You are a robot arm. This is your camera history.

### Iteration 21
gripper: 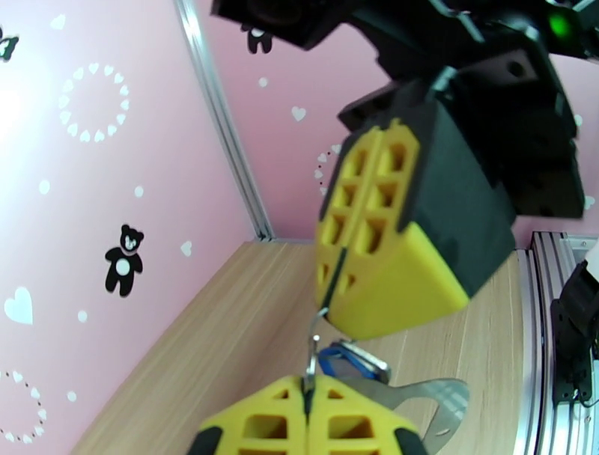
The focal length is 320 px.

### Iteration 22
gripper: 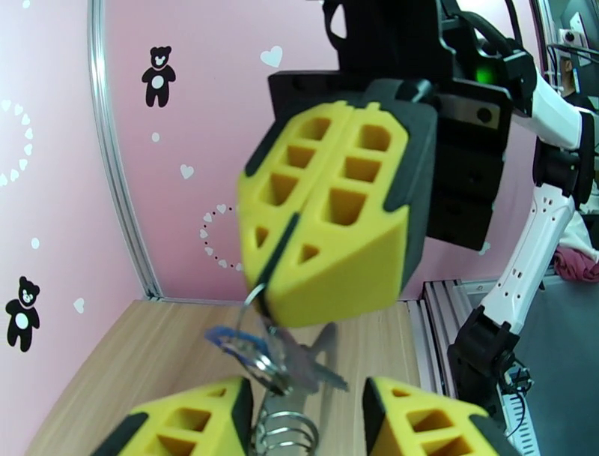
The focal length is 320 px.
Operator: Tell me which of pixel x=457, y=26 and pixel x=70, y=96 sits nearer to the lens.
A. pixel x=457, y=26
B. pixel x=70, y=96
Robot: A
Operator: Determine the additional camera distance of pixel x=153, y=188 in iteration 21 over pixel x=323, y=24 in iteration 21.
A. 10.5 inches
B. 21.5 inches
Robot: B
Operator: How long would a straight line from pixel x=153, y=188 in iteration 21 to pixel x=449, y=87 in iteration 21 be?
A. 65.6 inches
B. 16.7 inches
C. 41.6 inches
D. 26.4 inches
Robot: D
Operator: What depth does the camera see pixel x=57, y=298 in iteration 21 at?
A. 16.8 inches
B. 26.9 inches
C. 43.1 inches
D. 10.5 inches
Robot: A
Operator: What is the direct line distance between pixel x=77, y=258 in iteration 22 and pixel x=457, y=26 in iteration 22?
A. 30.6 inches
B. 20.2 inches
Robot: A
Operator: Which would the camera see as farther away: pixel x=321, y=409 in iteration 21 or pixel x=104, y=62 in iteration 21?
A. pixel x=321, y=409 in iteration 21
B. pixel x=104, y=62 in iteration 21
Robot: B
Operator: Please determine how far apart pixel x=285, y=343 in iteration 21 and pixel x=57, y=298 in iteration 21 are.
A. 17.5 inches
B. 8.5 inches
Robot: A
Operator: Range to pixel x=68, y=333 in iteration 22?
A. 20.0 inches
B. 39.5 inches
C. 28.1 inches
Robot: A
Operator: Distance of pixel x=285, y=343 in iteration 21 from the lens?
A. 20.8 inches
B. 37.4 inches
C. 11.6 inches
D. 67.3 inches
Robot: A
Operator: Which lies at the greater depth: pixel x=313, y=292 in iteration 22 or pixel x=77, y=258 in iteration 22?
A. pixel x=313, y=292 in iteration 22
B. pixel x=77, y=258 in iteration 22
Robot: B
